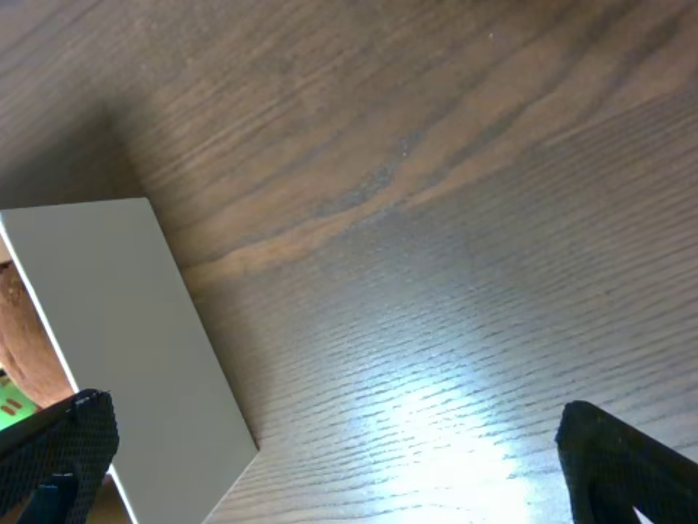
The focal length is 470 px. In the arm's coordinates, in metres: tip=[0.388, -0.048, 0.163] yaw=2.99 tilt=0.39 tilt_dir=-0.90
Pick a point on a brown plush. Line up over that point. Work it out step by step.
Brown plush: at (15, 334)
Where the gripper would land: (428, 273)
Gap right in the picture: about -0.195 m
Gap up in the picture: about -0.025 m
Picture right, in the arm's axes = (cos(yaw), sin(yaw)) = (cos(2.99), sin(2.99)) = (-0.989, 0.151)
Picture up, in the arm's axes = (-sin(yaw), cos(yaw)) = (-0.151, -0.989)
Move = gap right * picture right + gap up * picture up = -0.195 * (-0.989, 0.151) + (-0.025) * (-0.151, -0.989) = (0.197, -0.005) m
Target = tip + move = (0.388, -0.048) + (0.197, -0.005) = (0.585, -0.053) m
Distance to move = sqrt(0.197^2 + (-0.005)^2) = 0.197 m
Lined up already (within 0.02 m)? 0.197 >= 0.02, so no
